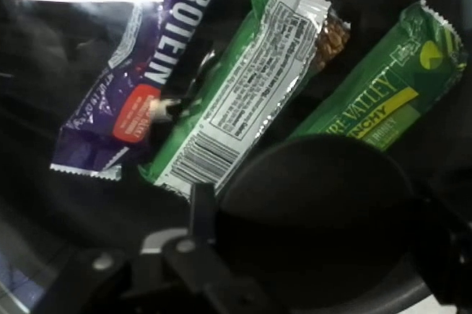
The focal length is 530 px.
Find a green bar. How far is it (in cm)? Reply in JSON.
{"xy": [387, 84], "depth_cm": 25.8}
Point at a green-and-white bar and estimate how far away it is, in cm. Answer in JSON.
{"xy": [244, 88], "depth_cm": 25.7}
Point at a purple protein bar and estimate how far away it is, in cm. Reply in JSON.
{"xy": [178, 22], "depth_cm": 23.7}
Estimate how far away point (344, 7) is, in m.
0.263
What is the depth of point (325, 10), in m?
0.256
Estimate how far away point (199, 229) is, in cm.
13.5
